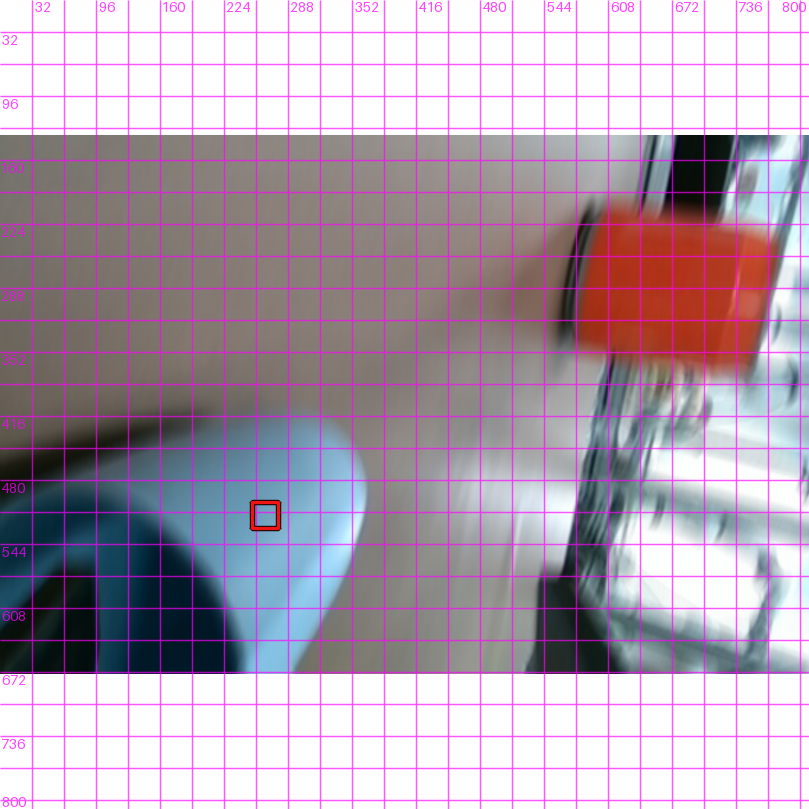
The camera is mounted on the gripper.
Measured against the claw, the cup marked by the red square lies left.
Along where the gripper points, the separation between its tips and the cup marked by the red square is 0.02 meters.
